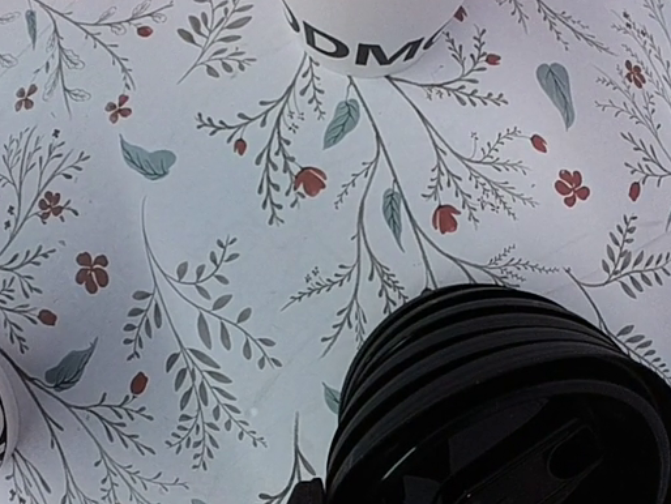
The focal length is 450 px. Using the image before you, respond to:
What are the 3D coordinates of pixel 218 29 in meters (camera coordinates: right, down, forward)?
(-0.050, -0.096, 0.170)

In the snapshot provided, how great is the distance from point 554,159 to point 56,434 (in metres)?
0.240

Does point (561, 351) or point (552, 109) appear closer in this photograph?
point (561, 351)

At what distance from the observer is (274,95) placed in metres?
0.168

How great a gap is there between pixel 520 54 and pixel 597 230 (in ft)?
0.279

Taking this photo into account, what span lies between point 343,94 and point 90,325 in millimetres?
136

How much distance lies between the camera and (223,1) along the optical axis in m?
0.172

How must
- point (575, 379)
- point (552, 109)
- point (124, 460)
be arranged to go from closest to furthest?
point (575, 379), point (124, 460), point (552, 109)

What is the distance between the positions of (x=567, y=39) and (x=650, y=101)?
0.054 metres

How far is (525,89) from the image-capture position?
0.568ft

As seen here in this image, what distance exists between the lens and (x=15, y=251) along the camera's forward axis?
0.517ft

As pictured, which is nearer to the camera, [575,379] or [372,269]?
[575,379]

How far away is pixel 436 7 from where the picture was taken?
0.119 m

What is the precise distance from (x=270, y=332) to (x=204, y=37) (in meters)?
0.126

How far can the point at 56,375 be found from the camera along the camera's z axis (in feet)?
0.504

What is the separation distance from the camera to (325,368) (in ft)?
0.521

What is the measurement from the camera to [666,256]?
0.169 meters

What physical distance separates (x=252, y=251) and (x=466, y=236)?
0.081 meters

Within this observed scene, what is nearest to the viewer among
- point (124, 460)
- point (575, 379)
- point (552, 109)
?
point (575, 379)

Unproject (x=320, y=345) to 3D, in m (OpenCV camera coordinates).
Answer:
(-0.005, 0.034, 0.159)

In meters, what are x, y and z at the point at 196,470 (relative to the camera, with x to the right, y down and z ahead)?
(-0.054, 0.084, 0.153)

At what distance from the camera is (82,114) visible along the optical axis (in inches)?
6.48

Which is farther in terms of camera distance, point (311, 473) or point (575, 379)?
point (311, 473)
